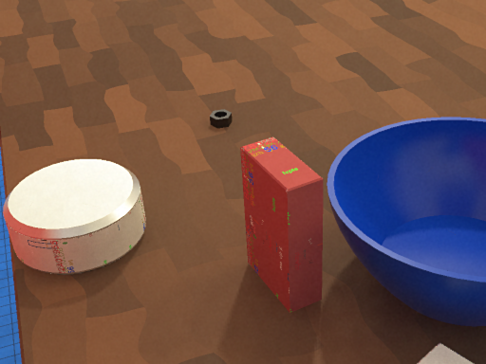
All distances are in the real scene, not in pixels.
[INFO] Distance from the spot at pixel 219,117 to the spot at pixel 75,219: 19.8 centimeters
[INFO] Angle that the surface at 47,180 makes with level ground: 0 degrees
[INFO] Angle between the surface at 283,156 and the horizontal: 0 degrees
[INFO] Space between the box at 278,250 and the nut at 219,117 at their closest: 16.6 centimeters
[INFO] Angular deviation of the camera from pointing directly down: 56 degrees
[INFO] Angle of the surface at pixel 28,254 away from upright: 0 degrees
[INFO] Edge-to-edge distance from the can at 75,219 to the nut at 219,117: 11.7 centimeters
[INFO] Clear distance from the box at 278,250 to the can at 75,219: 7.2 centimeters
